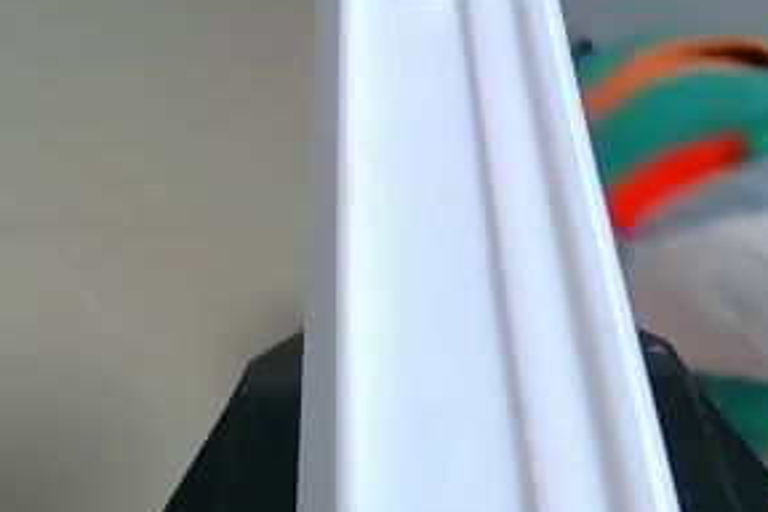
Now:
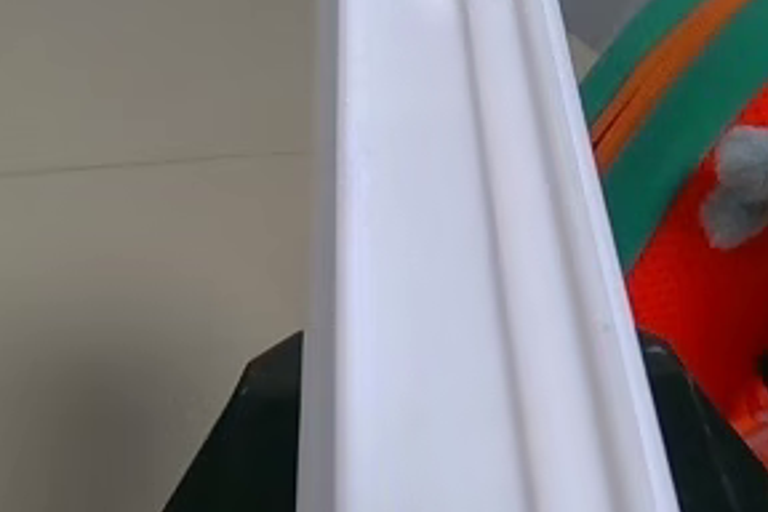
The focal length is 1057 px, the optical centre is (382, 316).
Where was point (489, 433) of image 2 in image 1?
moved
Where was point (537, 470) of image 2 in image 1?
moved
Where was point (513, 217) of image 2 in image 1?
moved
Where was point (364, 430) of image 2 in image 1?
moved
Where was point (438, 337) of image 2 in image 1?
moved
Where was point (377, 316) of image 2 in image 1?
moved
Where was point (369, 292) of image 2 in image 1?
moved
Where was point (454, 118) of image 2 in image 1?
moved
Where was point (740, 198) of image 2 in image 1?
hidden
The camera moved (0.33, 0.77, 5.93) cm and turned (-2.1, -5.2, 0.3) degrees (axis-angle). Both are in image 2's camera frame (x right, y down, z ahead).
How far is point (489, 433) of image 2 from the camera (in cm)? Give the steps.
Same point in image 1: it moved, so can't triangulate
Depth ~ 7.8 cm
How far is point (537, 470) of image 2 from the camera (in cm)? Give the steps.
Same point in image 1: it moved, so can't triangulate
Depth ~ 7.5 cm
